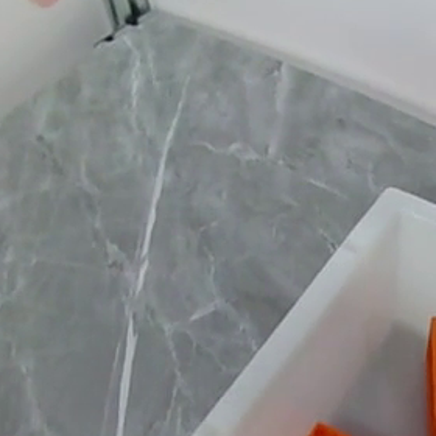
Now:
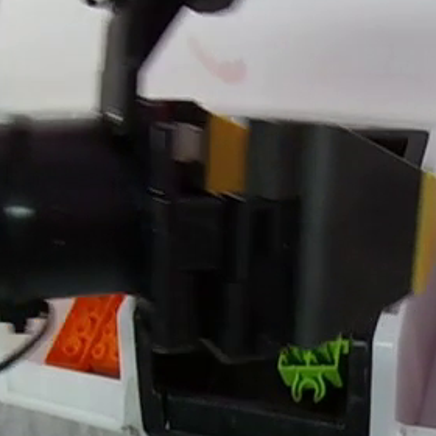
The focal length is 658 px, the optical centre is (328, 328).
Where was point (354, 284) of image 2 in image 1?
moved
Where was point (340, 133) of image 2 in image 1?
moved
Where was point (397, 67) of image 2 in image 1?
out of view
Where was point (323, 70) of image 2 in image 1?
out of view
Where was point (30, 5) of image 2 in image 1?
out of view
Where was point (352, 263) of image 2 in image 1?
moved
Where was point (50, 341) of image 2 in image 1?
out of view
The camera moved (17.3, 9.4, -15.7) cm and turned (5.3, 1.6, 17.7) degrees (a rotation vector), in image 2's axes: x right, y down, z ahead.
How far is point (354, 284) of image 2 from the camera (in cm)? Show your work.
Same point in image 1: it moved, so can't triangulate
Estimated depth ≈ 17.4 cm
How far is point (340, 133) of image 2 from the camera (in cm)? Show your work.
Same point in image 1: it moved, so can't triangulate
Estimated depth ≈ 15.8 cm
